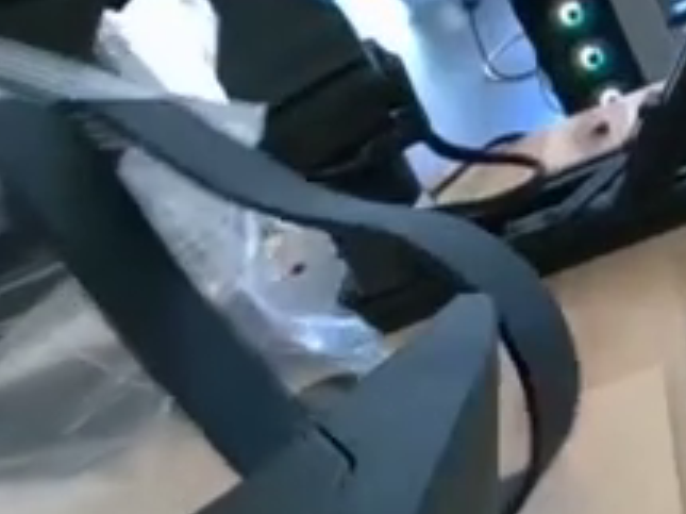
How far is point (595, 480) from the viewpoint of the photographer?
0.388 m

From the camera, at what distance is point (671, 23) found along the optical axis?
2122 millimetres

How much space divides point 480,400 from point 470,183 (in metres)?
0.543

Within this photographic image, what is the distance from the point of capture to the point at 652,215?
0.497m

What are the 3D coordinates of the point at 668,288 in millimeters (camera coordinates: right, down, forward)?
(150, 15, 462)

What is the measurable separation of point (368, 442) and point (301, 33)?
0.435m

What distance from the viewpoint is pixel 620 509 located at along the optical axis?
1.210 feet

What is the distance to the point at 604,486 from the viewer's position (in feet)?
1.253

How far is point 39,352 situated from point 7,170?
0.097 ft

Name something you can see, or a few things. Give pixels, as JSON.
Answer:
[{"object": "black band", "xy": [244, 170]}]

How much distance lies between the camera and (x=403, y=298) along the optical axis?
1.757 feet

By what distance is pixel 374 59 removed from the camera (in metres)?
0.501

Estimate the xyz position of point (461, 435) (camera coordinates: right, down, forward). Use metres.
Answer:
(0.009, 0.013, 0.077)

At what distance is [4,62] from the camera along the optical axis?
0.155m
